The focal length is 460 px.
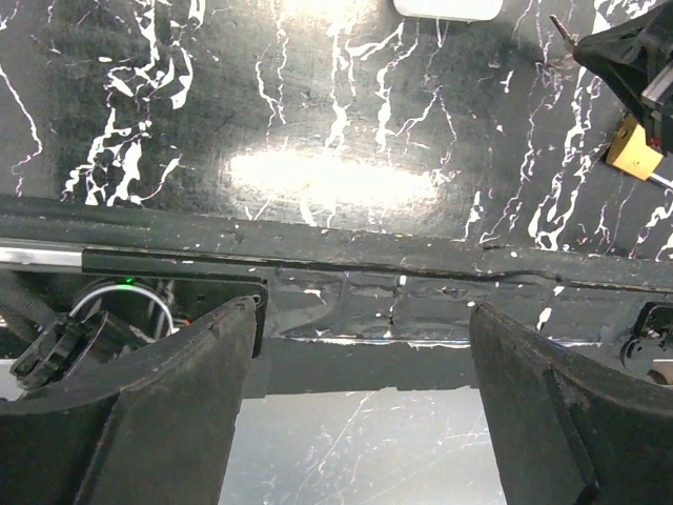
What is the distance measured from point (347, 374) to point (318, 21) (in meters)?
0.284

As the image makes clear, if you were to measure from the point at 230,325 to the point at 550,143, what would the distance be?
339mm

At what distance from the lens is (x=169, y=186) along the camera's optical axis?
317 mm

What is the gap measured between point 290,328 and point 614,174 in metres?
0.321

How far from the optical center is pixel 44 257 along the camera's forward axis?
0.322 m

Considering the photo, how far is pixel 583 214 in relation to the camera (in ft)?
1.329

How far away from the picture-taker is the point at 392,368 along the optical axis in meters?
0.420

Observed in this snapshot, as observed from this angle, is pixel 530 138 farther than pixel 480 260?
No

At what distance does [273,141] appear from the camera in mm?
320

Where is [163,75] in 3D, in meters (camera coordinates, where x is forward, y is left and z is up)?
(0.290, 0.107, 0.110)

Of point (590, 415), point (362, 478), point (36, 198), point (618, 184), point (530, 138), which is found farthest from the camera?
point (362, 478)

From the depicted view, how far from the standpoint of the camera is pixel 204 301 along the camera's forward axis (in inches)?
13.81

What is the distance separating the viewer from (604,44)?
0.271 m

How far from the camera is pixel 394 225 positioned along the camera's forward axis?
1.201 ft

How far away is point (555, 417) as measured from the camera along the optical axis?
79mm

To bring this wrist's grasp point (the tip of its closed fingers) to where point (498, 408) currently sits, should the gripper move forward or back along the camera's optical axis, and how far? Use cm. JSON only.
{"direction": "back", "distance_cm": 3.6}

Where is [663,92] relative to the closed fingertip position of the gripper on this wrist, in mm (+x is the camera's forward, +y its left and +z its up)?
(49, -142, 93)

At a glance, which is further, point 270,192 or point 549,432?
point 270,192

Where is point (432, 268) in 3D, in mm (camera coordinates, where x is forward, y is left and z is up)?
(395, -85, -14)

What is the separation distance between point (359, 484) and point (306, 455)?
3.11 inches

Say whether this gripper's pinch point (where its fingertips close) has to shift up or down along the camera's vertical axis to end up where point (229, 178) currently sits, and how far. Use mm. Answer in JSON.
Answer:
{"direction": "up", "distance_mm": 71}

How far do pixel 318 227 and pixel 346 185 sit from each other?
1.56 inches

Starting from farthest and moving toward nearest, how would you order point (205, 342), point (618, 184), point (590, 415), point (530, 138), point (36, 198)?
point (618, 184), point (530, 138), point (36, 198), point (205, 342), point (590, 415)

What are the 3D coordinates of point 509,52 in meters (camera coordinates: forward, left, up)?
(0.332, -0.130, 0.150)

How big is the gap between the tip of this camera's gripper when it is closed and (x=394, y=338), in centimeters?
27.2

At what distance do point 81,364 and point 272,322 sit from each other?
17.5 centimetres

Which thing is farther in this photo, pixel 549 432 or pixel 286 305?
pixel 286 305
